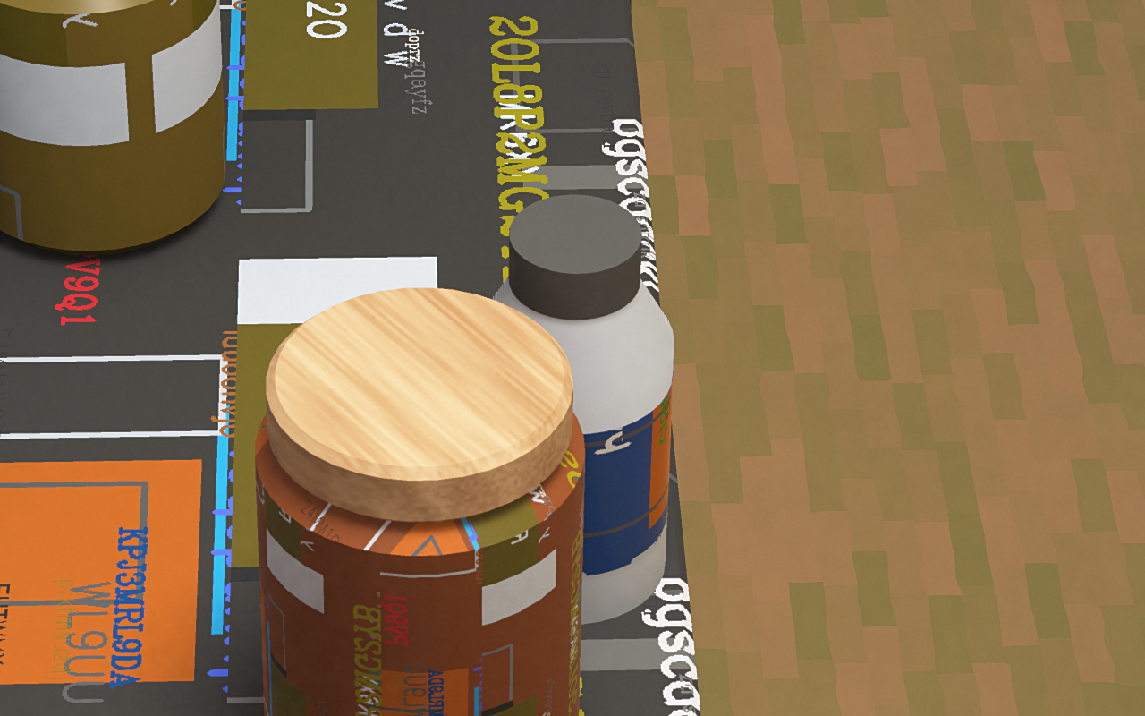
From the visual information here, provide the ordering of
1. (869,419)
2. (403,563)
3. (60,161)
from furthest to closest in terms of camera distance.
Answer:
(869,419) → (60,161) → (403,563)

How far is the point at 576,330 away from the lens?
0.972 metres

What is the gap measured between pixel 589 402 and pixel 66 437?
0.159m

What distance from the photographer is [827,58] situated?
2567 millimetres

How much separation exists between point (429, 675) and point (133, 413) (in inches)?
7.17

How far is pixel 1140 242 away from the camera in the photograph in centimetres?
242.7

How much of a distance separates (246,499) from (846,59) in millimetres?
1550

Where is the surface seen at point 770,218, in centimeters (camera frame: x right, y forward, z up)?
(11.2, 243.9, 7.8)

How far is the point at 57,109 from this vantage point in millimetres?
1091

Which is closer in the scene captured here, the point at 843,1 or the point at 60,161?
the point at 60,161

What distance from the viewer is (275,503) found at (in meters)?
0.913

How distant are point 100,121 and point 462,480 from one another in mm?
239

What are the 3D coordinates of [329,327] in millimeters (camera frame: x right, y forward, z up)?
(-52, 928, 7)

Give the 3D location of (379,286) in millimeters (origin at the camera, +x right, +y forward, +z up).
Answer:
(-50, 1118, 18)

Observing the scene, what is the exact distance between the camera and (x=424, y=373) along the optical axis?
3.003ft

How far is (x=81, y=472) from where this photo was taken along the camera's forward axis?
41.63 inches

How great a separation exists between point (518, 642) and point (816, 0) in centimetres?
172.2

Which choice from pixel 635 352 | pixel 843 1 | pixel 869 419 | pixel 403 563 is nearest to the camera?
pixel 403 563

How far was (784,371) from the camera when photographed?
7.644 feet

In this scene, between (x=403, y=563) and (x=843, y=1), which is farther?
(x=843, y=1)

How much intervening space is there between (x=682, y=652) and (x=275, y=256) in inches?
7.23

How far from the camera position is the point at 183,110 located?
1.106 metres
